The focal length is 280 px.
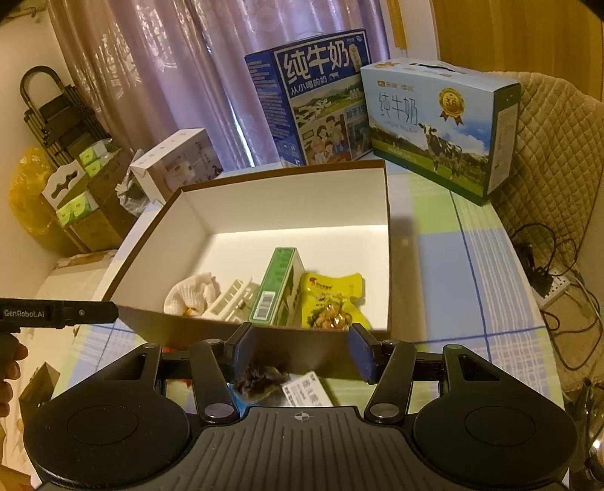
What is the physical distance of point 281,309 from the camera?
31.7 centimetres

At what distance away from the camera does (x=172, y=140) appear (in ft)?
2.037

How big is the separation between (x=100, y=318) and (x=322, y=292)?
261 millimetres

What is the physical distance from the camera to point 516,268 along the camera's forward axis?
0.313 m

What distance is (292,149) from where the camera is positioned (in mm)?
499

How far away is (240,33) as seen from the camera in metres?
1.009

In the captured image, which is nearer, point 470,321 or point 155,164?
point 470,321

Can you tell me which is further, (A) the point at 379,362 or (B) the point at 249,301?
(B) the point at 249,301

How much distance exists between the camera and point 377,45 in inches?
38.18

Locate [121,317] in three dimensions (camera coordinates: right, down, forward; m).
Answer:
(-0.237, 0.072, 0.312)

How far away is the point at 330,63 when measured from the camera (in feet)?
1.350

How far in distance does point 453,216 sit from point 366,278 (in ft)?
0.614

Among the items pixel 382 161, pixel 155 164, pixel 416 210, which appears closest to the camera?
pixel 382 161

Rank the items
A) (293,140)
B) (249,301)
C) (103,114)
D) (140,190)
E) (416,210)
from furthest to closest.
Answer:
(103,114) > (140,190) > (293,140) > (416,210) > (249,301)

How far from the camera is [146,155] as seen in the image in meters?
0.605

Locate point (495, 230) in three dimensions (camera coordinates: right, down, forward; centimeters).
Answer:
(30.2, -5.0, 36.7)

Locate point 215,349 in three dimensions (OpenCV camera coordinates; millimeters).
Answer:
(-30, 30, 93)

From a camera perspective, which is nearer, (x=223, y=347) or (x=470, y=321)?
(x=223, y=347)

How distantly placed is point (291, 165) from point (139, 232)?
0.402 metres

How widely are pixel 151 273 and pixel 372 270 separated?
32.4 centimetres

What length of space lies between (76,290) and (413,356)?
1469 mm

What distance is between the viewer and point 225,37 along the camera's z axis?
101.2cm

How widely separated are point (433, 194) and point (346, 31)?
344 mm
